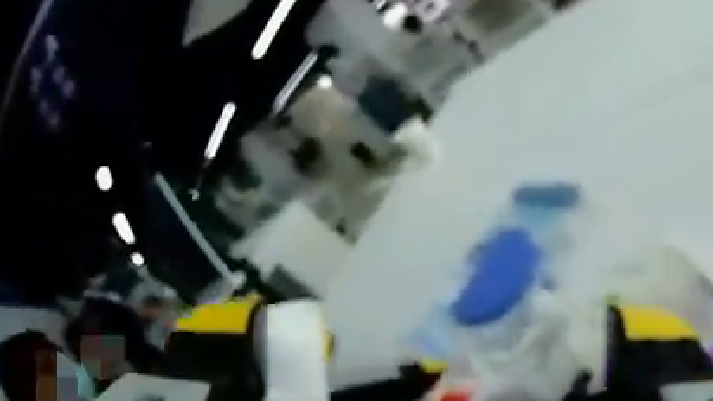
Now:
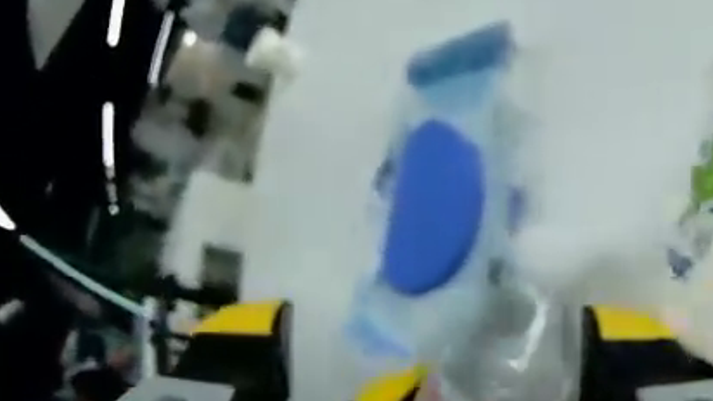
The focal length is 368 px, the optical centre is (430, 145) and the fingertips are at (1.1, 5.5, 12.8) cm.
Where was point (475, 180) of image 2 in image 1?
[531, 269]
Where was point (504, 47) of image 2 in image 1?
[576, 198]
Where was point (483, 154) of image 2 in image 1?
[542, 257]
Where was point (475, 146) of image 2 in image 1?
[539, 251]
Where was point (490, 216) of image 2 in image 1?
[532, 291]
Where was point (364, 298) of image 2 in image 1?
[431, 321]
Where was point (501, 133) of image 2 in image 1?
[555, 248]
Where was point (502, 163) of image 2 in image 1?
[549, 263]
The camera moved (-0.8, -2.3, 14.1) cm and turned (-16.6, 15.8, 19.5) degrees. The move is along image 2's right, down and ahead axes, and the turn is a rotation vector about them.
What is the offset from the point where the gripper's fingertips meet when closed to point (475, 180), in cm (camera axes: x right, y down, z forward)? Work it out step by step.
Same point in image 1: (531, 269)
Lens distortion: too large to triangulate
Depth by eye ≈ 19.6 cm
Right of the camera = (x − centre x) × depth / focal length = (475 − 430) × 19.6 / 368 = 2.4 cm
Down from the camera = (y − centre y) × depth / focal length = (180 − 145) × 19.6 / 368 = 1.9 cm
Offset = (right, down, depth) − fingertips = (2.4, 1.9, 19.6) − (1.1, 5.5, 12.8) = (1.3, -3.6, 6.8) cm
If I closed now, would that point be between the fingertips? no
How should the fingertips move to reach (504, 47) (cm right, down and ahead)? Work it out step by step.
Same point in image 1: (576, 198)
Lens distortion: too large to triangulate
Depth by eye ≈ 19.8 cm
Right of the camera ≈ 4.1 cm
Down from the camera ≈ -5.5 cm
Offset = (right, down, depth) − fingertips = (4.1, -5.5, 19.8) − (1.1, 5.5, 12.8) = (3.0, -11.0, 7.0) cm
If I closed now, would that point be between the fingertips? no
